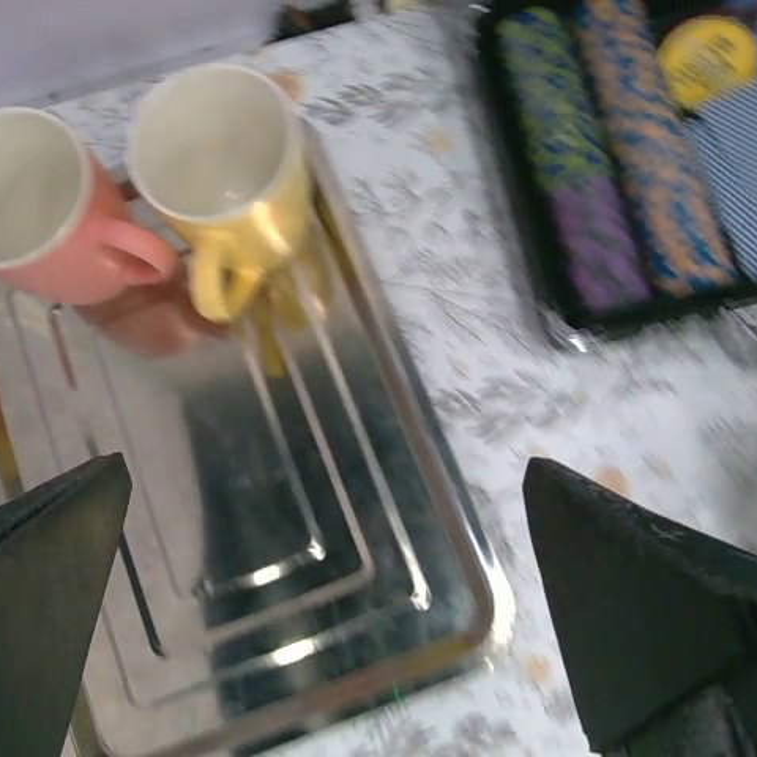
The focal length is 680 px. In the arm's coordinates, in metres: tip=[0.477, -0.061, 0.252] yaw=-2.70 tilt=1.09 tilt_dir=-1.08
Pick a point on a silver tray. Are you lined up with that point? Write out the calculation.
Silver tray: at (308, 595)
Going straight down, the gripper lands at: (367, 507)
Offset right in the picture ≈ -0.033 m
Offset up in the picture ≈ -0.049 m
Picture right, in the arm's axes = (cos(yaw), sin(yaw)) = (cos(-2.70), sin(-2.70)) = (-0.904, -0.427)
Picture up, in the arm's axes = (-sin(yaw), cos(yaw)) = (0.427, -0.904)
Move = offset right × picture right + offset up × picture up = -0.033 × (-0.904, -0.427) + (-0.049) × (0.427, -0.904) = (0.009, 0.058) m
Goal = tip + move = (0.477, -0.061) + (0.009, 0.058) = (0.486, -0.003) m
Distance to move = √(0.009² + 0.058²) = 0.059 m
Lined up (within 0.02 m)? 0.059 ≥ 0.02, so no
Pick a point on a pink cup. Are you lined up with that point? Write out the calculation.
Pink cup: at (26, 201)
Going straight down, the gripper lands at: (367, 507)
Offset right in the picture ≈ -0.172 m
Offset up in the picture ≈ 0.153 m
Picture right, in the arm's axes = (cos(yaw), sin(yaw)) = (cos(-2.70), sin(-2.70)) = (-0.904, -0.427)
Picture up, in the arm's axes = (-sin(yaw), cos(yaw)) = (0.427, -0.904)
Move = offset right × picture right + offset up × picture up = -0.172 × (-0.904, -0.427) + 0.153 × (0.427, -0.904) = (0.221, -0.065) m
Goal = tip + move = (0.477, -0.061) + (0.221, -0.065) = (0.698, -0.126) m
Distance to move = √(0.221² + (-0.065)²) = 0.230 m
Lined up (within 0.02 m)? 0.230 ≥ 0.02, so no
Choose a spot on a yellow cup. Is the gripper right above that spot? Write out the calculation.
Yellow cup: at (215, 150)
Going straight down, the gripper lands at: (367, 507)
Offset right in the picture ≈ -0.073 m
Offset up in the picture ≈ 0.177 m
Picture right, in the arm's axes = (cos(yaw), sin(yaw)) = (cos(-2.70), sin(-2.70)) = (-0.904, -0.427)
Picture up, in the arm's axes = (-sin(yaw), cos(yaw)) = (0.427, -0.904)
Move = offset right × picture right + offset up × picture up = -0.073 × (-0.904, -0.427) + 0.177 × (0.427, -0.904) = (0.142, -0.129) m
Goal = tip + move = (0.477, -0.061) + (0.142, -0.129) = (0.619, -0.190) m
Distance to move = √(0.142² + (-0.129)²) = 0.192 m
Lined up (within 0.02 m)? 0.192 ≥ 0.02, so no
